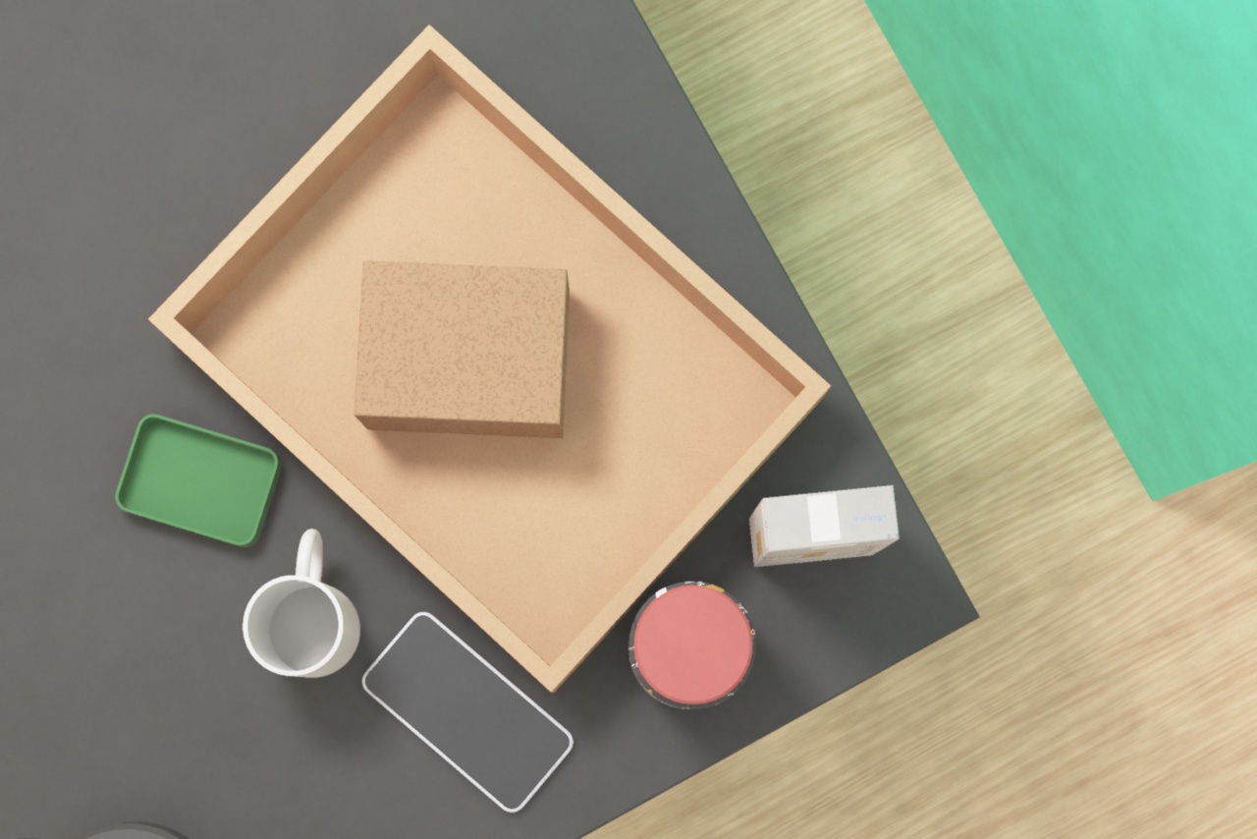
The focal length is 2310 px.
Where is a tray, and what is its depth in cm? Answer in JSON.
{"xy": [198, 480], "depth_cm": 174.4}
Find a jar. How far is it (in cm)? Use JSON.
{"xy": [691, 645], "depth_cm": 160.9}
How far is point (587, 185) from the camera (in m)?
1.700
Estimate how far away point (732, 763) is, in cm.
243.6
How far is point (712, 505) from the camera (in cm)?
167.1
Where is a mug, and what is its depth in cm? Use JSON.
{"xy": [301, 620], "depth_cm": 173.0}
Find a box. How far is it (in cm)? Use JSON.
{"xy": [463, 349], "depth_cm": 166.6}
